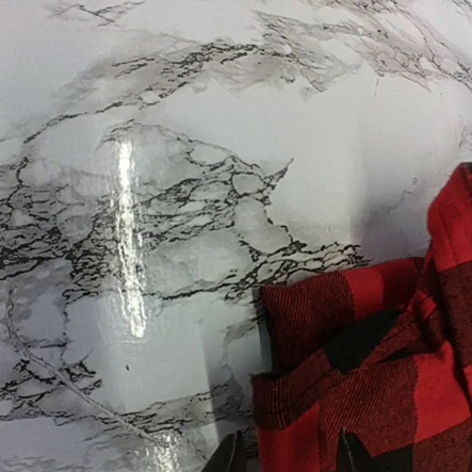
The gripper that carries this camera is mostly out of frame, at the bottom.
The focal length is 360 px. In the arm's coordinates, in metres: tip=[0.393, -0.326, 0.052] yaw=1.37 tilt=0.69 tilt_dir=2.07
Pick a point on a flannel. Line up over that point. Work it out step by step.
Flannel: at (453, 384)
Going straight down, the gripper lands at: (269, 432)
Error right in the picture ~ 0.068 m
Error up in the picture ~ 0.006 m
Picture right, in the arm's axes = (cos(yaw), sin(yaw)) = (cos(1.37), sin(1.37)) = (0.199, 0.980)
Picture up, in the arm's axes = (-sin(yaw), cos(yaw)) = (-0.980, 0.199)
Move = error right * picture right + error up * picture up = 0.068 * (0.199, 0.980) + 0.006 * (-0.980, 0.199) = (0.008, 0.068) m
Target = tip + move = (0.393, -0.326) + (0.008, 0.068) = (0.401, -0.258) m
Length of the move = sqrt(0.008**2 + 0.068**2) = 0.068 m
Lined up already (within 0.02 m)? 0.068 >= 0.02, so no
